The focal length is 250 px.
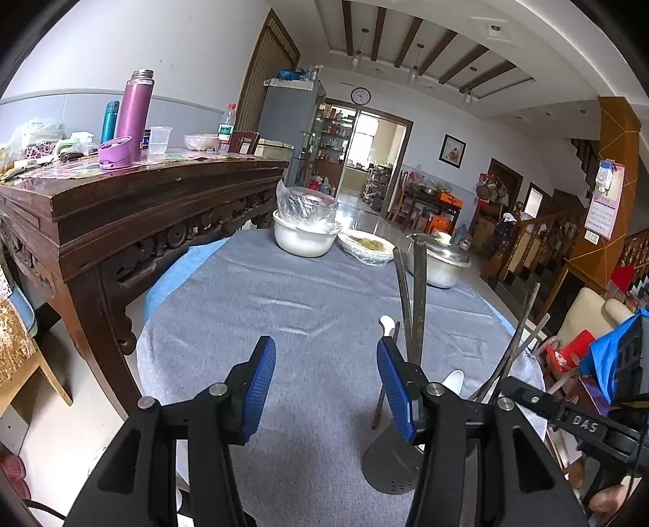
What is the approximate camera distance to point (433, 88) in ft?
10.227

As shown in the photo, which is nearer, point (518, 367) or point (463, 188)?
point (518, 367)

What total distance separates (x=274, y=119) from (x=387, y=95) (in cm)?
257.3

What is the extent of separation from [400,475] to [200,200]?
57.1 cm

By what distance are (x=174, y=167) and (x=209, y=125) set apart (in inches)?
76.94

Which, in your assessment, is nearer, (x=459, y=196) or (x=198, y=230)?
(x=198, y=230)

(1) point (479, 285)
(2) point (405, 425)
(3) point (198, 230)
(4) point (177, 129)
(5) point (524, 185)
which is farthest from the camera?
(5) point (524, 185)

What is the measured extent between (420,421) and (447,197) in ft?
14.501

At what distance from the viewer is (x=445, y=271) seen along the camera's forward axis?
632 mm

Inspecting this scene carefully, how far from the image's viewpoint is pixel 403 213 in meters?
4.351

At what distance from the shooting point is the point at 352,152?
4467 millimetres

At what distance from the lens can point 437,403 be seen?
2.69 inches

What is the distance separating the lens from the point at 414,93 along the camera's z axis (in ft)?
11.557

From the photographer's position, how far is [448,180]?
418.8 cm

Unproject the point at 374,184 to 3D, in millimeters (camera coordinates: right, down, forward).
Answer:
(1021, -1903, 4722)

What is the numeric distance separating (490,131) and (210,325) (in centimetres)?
563.2

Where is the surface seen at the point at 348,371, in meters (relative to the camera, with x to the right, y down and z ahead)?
(0.034, 0.129, 0.329)

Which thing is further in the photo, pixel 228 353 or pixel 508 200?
pixel 508 200

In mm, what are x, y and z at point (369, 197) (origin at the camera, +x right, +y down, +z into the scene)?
(923, -1656, 4849)

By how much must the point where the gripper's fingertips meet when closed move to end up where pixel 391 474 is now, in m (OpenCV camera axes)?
(0.060, 0.139, 0.033)

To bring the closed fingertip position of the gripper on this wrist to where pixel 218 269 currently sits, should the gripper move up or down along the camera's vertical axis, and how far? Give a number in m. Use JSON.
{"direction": "up", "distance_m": 0.052}

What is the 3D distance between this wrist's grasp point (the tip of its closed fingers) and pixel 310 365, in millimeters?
211

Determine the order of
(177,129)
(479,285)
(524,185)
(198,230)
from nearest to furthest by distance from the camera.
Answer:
(198,230), (177,129), (479,285), (524,185)

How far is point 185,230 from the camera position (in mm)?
471

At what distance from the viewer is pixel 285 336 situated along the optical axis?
14.19 inches

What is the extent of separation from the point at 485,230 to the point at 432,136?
2.122 meters

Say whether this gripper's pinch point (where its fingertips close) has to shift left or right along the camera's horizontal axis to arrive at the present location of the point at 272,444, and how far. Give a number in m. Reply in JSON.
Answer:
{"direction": "left", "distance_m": 0.052}
